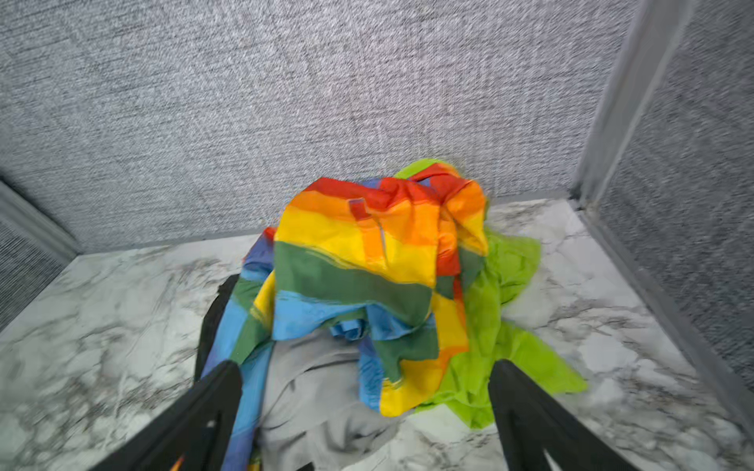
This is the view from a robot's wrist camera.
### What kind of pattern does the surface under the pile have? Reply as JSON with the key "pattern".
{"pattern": "marbled"}

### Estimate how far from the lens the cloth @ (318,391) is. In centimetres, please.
26.0 centimeters.

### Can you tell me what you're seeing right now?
A heap of crumpled fabric, including rainbow-striped, grey and bright green pieces, lies on a marbled surface enclosed by grey textured panels, with your two dark gripper fingers in front.

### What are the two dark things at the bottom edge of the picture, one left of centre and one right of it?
Your gripper's fingers

